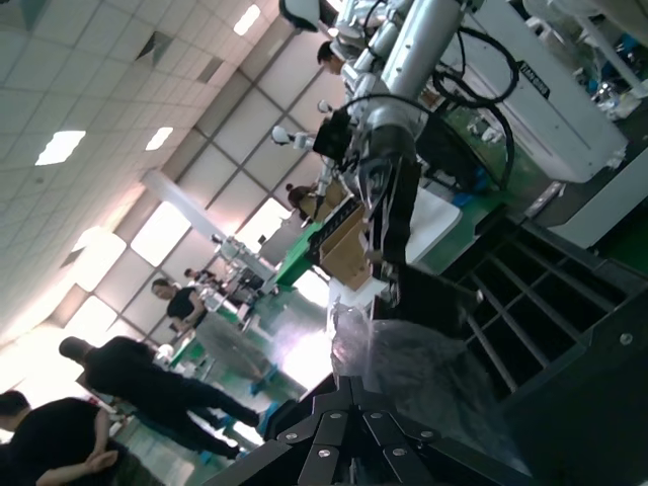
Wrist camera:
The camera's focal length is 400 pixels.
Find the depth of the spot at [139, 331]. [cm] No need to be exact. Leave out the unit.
748
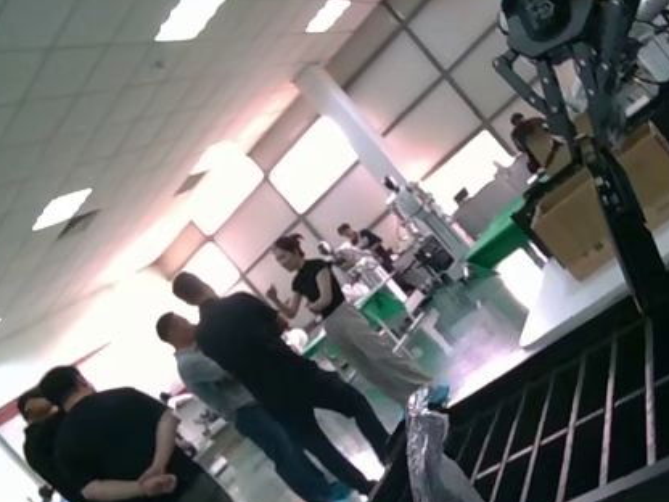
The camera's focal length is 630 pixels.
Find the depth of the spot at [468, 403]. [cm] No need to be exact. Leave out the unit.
72
